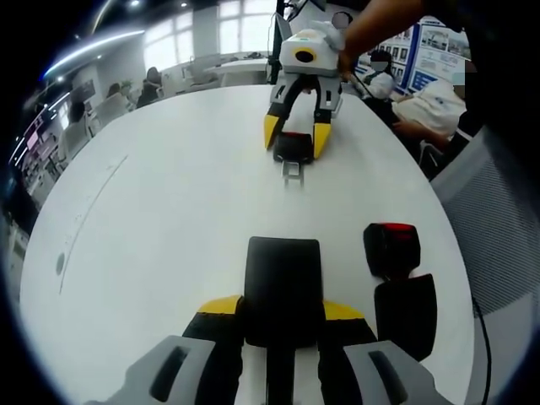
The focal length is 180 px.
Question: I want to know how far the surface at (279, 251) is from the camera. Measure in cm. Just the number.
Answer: 11.9

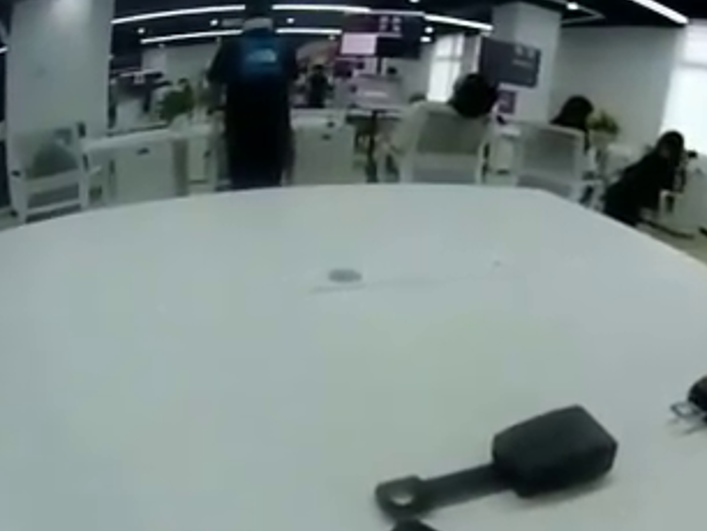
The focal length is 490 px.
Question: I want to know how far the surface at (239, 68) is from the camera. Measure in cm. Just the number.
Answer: 269.7

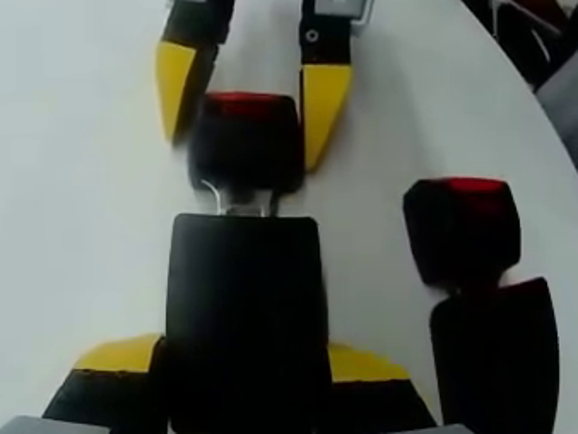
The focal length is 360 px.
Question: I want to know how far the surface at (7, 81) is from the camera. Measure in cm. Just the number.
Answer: 18.3

